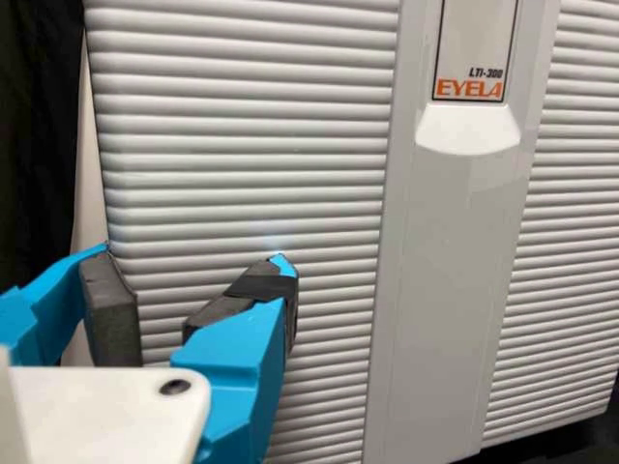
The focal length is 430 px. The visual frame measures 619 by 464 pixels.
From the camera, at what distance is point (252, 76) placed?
17.4 cm

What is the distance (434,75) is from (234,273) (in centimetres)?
12.7

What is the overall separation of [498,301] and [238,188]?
0.519 ft

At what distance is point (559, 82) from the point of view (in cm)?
21.6

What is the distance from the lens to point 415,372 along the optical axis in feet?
0.790

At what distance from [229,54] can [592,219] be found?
0.219 meters

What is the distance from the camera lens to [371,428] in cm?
24.4

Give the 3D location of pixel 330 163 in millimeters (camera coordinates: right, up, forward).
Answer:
(11, 29, 193)

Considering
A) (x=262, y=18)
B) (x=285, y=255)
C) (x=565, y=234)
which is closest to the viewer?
(x=262, y=18)

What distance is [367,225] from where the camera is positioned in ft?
0.679

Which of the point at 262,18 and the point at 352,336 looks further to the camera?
the point at 352,336

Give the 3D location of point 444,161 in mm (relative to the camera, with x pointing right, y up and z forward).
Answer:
(66, 32, 208)

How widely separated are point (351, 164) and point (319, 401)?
4.96 inches

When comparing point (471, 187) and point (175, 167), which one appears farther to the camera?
point (471, 187)

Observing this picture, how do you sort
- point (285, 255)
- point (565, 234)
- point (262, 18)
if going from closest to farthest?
point (262, 18)
point (285, 255)
point (565, 234)

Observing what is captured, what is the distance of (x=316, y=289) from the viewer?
0.210 meters

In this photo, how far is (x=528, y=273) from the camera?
0.246 meters

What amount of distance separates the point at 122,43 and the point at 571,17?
0.202m

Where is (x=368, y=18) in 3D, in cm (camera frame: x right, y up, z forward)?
(2.5, 8.7, 18.0)

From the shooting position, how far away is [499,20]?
19.8 cm

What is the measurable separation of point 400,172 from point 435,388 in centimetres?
12.9

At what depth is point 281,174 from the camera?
0.189 meters

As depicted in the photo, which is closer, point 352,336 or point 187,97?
point 187,97
